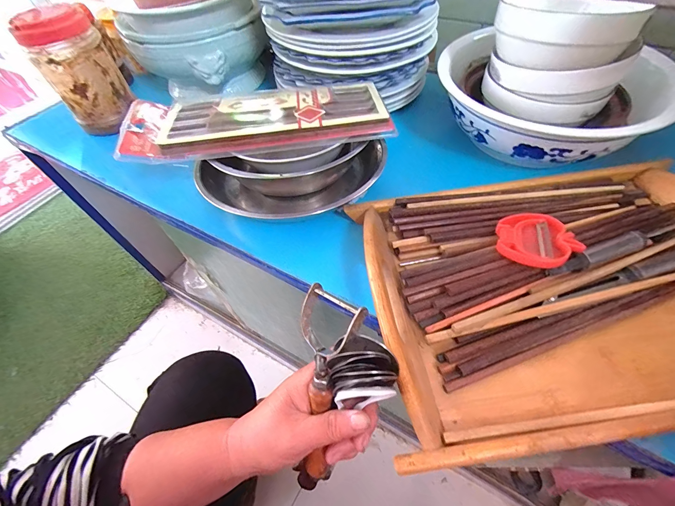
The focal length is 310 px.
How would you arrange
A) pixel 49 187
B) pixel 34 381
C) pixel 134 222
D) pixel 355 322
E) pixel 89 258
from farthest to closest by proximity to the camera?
1. pixel 49 187
2. pixel 89 258
3. pixel 34 381
4. pixel 134 222
5. pixel 355 322

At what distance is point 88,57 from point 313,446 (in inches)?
23.58

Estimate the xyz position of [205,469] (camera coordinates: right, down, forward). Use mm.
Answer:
(-104, 171, 246)

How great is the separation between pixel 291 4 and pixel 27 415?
1243 mm

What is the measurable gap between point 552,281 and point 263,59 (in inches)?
22.50

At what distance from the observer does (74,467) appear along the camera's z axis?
10.00 inches

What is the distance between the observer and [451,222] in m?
0.32

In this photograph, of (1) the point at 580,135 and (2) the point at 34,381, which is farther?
(2) the point at 34,381

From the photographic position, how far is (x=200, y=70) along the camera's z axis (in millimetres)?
483

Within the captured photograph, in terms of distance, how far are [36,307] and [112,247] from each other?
0.31 m

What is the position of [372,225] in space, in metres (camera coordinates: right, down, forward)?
(0.036, -0.028, 0.317)

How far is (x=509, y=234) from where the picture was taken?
0.29m

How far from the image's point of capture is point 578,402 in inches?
9.25

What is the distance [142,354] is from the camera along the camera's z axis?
97.8 centimetres

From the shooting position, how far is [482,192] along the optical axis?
0.34m

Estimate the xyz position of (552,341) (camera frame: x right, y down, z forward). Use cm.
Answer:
(17.8, 7.3, 25.8)

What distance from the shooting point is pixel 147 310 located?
1039 millimetres

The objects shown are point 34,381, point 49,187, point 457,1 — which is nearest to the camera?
point 457,1

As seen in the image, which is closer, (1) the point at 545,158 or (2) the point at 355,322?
(2) the point at 355,322

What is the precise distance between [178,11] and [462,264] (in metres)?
0.49

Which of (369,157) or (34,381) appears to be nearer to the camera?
(369,157)

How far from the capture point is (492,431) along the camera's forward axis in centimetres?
21.8

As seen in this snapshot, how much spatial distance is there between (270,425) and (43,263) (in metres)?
1.50
